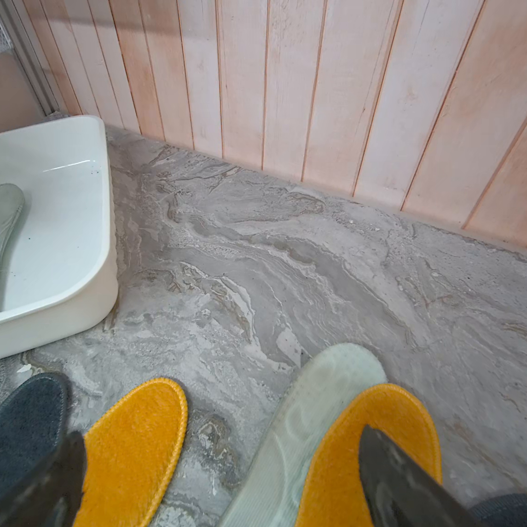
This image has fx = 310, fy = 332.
From the camera's view, if the gripper moved a little rightward, would the space between it and the fuzzy orange insole at (334, 526) get larger or smaller?
Smaller
Would the centre of the photo get closer to the white storage box at (71, 238) if the white storage box at (71, 238) were nudged slightly rightward?
Yes
